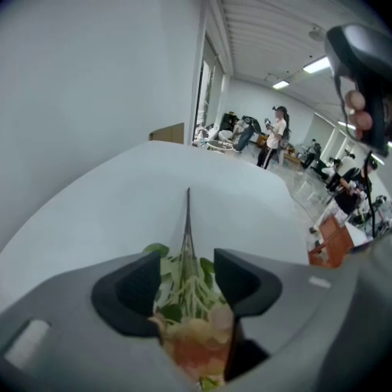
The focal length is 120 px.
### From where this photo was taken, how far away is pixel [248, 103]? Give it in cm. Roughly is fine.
372 cm.

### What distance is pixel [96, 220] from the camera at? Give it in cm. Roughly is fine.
16 cm.

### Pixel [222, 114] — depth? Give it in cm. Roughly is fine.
414 cm.

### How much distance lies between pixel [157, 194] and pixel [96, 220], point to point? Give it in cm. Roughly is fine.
13 cm.

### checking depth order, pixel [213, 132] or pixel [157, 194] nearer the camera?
Pixel [157, 194].

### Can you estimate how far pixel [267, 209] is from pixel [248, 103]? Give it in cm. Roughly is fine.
544 cm.

